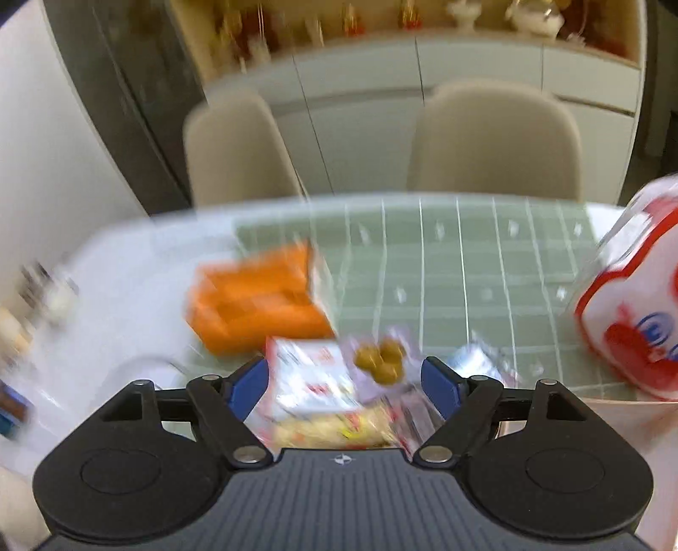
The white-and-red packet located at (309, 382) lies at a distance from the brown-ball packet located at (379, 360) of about 0.07 metres.
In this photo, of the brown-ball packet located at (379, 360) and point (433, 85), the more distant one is point (433, 85).
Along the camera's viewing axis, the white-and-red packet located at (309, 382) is 0.28 metres out.
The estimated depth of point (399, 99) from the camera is 0.91 metres.
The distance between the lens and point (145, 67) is 0.94 metres.
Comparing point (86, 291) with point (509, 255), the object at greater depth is point (86, 291).
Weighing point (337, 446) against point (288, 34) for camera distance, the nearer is point (337, 446).
